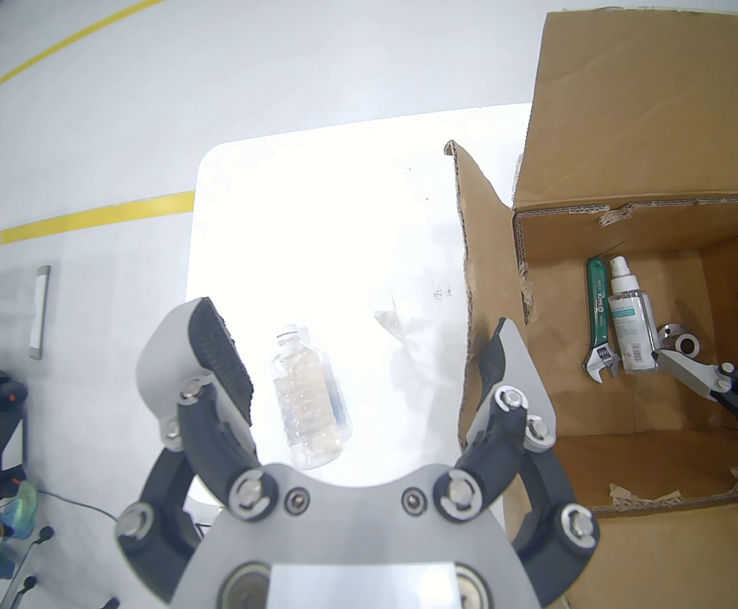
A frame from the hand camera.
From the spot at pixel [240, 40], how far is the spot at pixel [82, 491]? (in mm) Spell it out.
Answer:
Two thousand two hundred ninety-two millimetres.
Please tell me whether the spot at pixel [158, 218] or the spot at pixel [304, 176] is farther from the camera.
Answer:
The spot at pixel [158, 218].
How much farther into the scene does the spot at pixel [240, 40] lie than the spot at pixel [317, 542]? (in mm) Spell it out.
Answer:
One thousand two hundred eighteen millimetres.
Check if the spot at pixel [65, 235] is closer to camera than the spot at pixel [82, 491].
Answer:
No.
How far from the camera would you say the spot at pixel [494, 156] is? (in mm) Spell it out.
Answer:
Three hundred eighty-six millimetres.
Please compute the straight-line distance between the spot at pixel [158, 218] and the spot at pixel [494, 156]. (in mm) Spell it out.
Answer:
One thousand four hundred thirty-seven millimetres.
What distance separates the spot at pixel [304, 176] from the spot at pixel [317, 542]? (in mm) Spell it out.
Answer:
Four hundred seventy-three millimetres.
